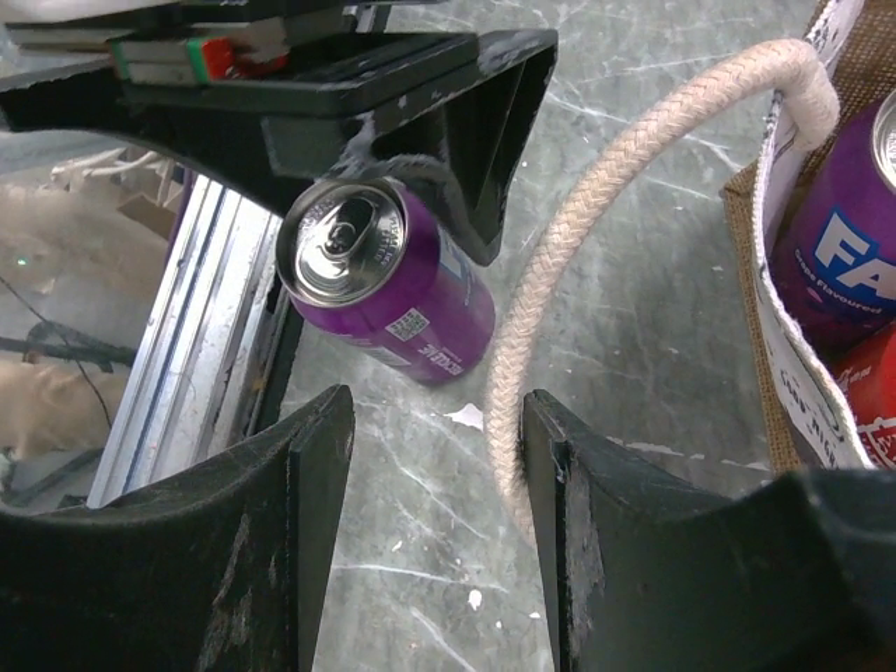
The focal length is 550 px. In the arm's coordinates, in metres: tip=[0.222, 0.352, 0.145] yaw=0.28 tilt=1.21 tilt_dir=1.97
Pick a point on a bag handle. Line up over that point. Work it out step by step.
Bag handle: at (786, 66)
Where the gripper would land: (532, 445)
Error right in the image ≈ 0.087 m
Error up in the image ≈ 0.063 m
Image right, in the arm's axes = (cos(yaw), sin(yaw)) = (cos(0.28), sin(0.28)) = (0.961, 0.276)
Image up, in the arm's axes = (-sin(yaw), cos(yaw)) = (-0.276, 0.961)
Move = error right * image right + error up * image up = 0.087 * (0.961, 0.276) + 0.063 * (-0.276, 0.961) = (0.066, 0.085) m
Target = tip + move = (0.222, 0.352) + (0.066, 0.085) = (0.288, 0.437) m
Distance to move = sqrt(0.066^2 + 0.085^2) = 0.108 m
Lined up already (within 0.02 m)? 0.108 >= 0.02, so no
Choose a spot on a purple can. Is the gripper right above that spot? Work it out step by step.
Purple can: at (371, 269)
Where the gripper would land: (532, 445)
Error right in the image ≈ -0.034 m
Error up in the image ≈ 0.050 m
Image right, in the arm's axes = (cos(yaw), sin(yaw)) = (cos(0.28), sin(0.28)) = (0.961, 0.276)
Image up, in the arm's axes = (-sin(yaw), cos(yaw)) = (-0.276, 0.961)
Move = error right * image right + error up * image up = -0.034 * (0.961, 0.276) + 0.050 * (-0.276, 0.961) = (-0.046, 0.039) m
Target = tip + move = (0.222, 0.352) + (-0.046, 0.039) = (0.176, 0.391) m
Distance to move = sqrt((-0.046)^2 + 0.039^2) = 0.060 m
Lined up (within 0.02 m)? 0.060 >= 0.02, so no
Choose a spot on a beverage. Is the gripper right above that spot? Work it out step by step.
Beverage: at (865, 371)
Where the gripper would land: (532, 445)
Error right in the image ≈ 0.117 m
Error up in the image ≈ 0.009 m
Image right, in the arm's axes = (cos(yaw), sin(yaw)) = (cos(0.28), sin(0.28)) = (0.961, 0.276)
Image up, in the arm's axes = (-sin(yaw), cos(yaw)) = (-0.276, 0.961)
Move = error right * image right + error up * image up = 0.117 * (0.961, 0.276) + 0.009 * (-0.276, 0.961) = (0.110, 0.041) m
Target = tip + move = (0.222, 0.352) + (0.110, 0.041) = (0.332, 0.393) m
Distance to move = sqrt(0.110^2 + 0.041^2) = 0.117 m
Lined up (within 0.02 m)? 0.117 >= 0.02, so no
